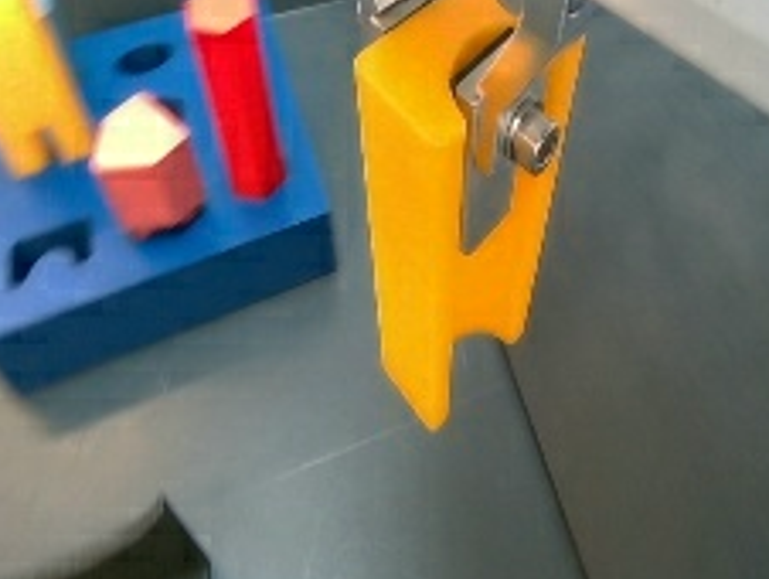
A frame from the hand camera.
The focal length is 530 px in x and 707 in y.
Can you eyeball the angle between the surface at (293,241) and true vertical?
1°

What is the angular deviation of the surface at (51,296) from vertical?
90°

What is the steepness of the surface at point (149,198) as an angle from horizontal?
88°

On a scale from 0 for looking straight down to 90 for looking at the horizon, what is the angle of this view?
37°

